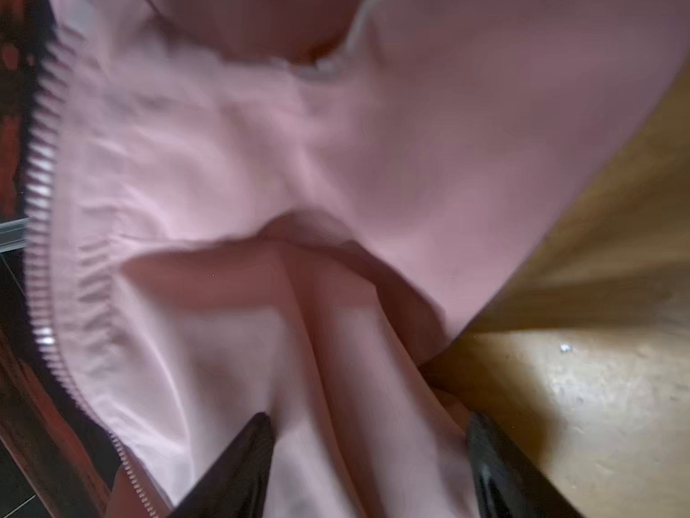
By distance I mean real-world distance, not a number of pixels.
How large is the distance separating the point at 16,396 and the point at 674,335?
895 millimetres

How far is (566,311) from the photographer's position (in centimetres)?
9.0

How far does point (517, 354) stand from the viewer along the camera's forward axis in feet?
0.344

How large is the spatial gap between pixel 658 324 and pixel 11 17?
1.344ft

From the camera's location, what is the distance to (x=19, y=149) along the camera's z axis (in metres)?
0.397

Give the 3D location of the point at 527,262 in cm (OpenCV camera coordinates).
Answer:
(5.8, 0.1, 9.2)

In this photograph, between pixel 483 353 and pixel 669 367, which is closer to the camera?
pixel 669 367

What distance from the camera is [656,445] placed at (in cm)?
8.8

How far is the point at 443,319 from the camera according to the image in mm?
113

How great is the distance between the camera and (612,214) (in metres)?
0.075

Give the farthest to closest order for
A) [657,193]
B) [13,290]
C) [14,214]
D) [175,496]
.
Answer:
[13,290] > [14,214] > [175,496] > [657,193]

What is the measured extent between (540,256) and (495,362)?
4.3 cm

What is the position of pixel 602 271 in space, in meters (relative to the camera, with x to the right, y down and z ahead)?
(0.073, 0.003, 0.081)

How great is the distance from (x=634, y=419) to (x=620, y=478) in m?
0.025

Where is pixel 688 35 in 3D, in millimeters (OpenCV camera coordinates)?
(71, -43, 57)

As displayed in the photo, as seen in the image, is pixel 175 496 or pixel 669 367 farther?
pixel 175 496

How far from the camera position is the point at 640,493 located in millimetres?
96

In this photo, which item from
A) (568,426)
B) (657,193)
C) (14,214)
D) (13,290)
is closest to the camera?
(657,193)

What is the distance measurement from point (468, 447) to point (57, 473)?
2.803 feet

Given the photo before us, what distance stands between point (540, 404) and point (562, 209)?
0.068 m

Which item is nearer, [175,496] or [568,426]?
[568,426]

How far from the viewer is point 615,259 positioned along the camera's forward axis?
0.256 ft

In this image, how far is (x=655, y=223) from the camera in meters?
0.070
